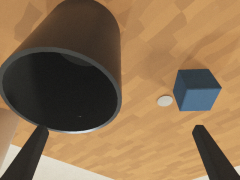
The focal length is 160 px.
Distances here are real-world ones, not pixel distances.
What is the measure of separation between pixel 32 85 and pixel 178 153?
0.359 metres

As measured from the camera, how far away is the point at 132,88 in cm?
24.6

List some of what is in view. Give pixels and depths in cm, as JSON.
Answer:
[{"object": "mug", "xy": [66, 78], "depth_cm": 18.5}, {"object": "cube", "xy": [195, 90], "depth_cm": 19.3}, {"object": "coin", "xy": [165, 100], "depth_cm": 26.1}]

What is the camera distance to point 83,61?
20.8cm

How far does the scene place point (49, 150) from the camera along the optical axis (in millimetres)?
370

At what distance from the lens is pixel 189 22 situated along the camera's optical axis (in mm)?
180

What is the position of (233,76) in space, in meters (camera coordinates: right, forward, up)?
(0.161, 0.233, 0.018)

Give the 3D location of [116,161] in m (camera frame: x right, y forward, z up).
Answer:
(-0.008, 0.413, -0.182)

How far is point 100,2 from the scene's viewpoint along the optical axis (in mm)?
166

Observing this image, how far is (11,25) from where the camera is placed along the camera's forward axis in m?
0.180

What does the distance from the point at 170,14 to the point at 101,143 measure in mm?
279

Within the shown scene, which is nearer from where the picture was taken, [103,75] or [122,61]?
[103,75]

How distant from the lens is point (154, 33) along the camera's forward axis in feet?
0.617

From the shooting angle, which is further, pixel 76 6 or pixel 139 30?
pixel 139 30

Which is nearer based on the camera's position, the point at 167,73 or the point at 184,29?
the point at 184,29

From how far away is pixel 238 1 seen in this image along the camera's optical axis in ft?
0.546

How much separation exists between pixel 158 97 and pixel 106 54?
170 millimetres

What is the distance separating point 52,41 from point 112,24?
0.256ft
